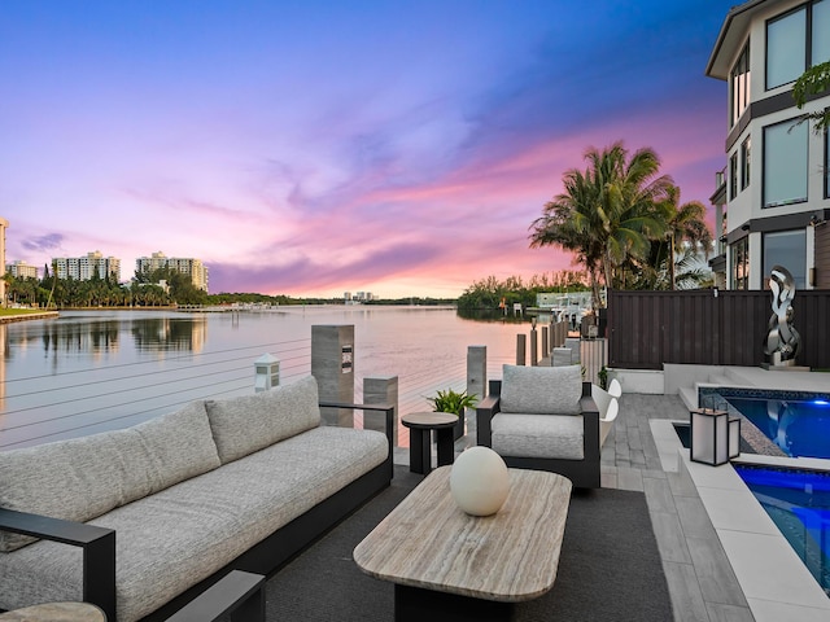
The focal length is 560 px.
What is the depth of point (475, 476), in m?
2.355
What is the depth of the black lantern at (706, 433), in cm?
377.3
